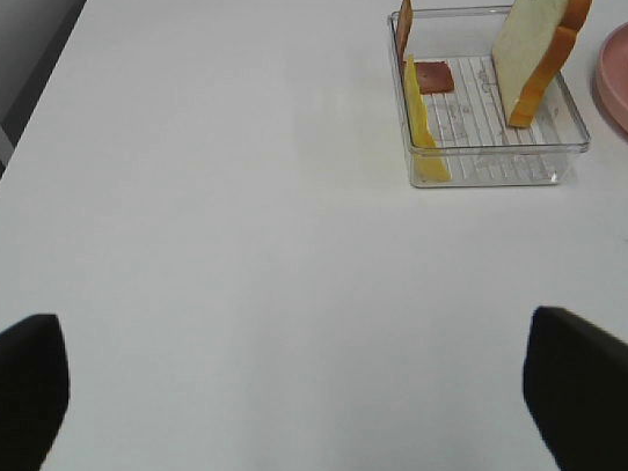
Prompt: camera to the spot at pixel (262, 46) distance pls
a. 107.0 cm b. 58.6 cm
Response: b

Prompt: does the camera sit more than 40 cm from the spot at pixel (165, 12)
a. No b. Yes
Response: b

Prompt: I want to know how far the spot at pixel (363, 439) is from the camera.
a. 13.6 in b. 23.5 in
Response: a

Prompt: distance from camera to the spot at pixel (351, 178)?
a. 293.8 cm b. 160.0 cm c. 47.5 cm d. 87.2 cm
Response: c

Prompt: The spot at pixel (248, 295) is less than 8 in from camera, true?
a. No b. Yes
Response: a

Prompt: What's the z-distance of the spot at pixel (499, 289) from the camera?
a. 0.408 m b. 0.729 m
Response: a

